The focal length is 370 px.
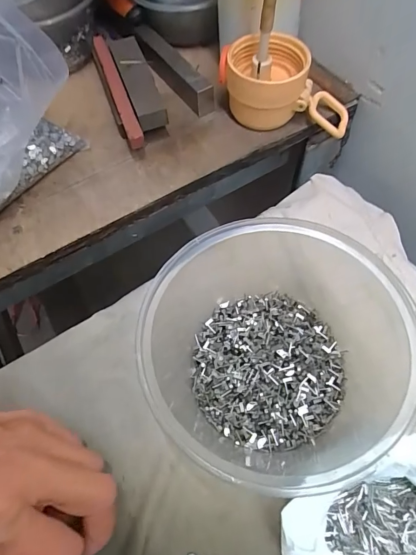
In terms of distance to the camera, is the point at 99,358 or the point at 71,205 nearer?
the point at 99,358

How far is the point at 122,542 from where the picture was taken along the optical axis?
0.680 ft

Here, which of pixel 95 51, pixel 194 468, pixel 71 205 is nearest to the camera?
pixel 194 468

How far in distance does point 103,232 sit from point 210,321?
4.23 inches

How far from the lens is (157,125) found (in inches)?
12.02

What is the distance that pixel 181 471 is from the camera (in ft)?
0.721

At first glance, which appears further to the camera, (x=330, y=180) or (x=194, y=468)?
(x=330, y=180)

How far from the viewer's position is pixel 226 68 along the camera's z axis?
0.977 ft

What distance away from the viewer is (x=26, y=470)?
0.174 meters

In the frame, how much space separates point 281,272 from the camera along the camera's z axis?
0.854 ft

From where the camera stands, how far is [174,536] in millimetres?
206

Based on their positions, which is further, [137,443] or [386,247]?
[386,247]

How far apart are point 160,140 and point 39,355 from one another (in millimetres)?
200

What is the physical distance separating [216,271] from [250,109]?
0.140 meters

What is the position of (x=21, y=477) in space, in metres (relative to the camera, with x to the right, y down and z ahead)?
(-0.086, 0.092, 0.171)

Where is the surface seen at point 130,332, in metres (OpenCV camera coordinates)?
(-0.056, 0.040, 0.270)

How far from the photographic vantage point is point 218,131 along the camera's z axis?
12.71 inches

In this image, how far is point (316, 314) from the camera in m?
0.257

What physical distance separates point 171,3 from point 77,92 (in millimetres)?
121

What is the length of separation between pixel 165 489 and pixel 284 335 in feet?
0.384

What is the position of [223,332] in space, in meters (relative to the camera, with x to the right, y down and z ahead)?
(0.010, 0.038, 0.253)

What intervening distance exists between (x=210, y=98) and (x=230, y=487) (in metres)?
0.307

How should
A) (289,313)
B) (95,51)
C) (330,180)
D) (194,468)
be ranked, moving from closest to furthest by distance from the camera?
(194,468)
(289,313)
(330,180)
(95,51)
